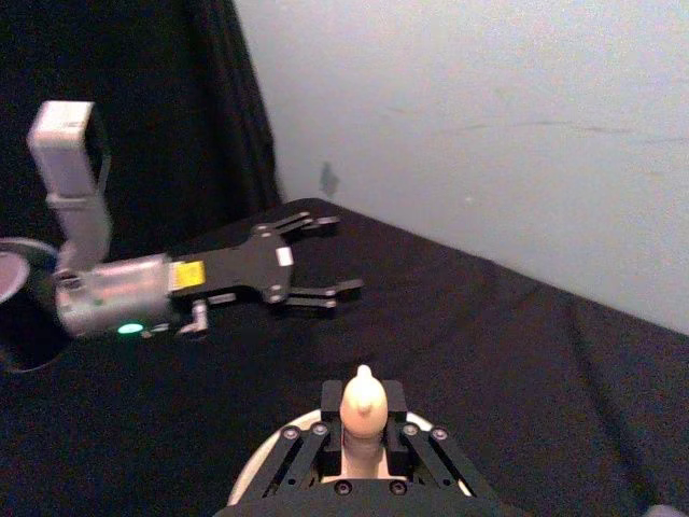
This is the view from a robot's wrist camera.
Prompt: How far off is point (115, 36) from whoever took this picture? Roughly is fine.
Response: roughly 30 in

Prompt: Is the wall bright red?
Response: No, it's greyish

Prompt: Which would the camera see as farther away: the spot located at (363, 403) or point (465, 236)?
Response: point (465, 236)

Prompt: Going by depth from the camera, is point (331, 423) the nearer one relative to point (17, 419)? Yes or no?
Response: yes

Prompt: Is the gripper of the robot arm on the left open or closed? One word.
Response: Open

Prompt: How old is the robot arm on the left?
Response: Can't tell from the photo

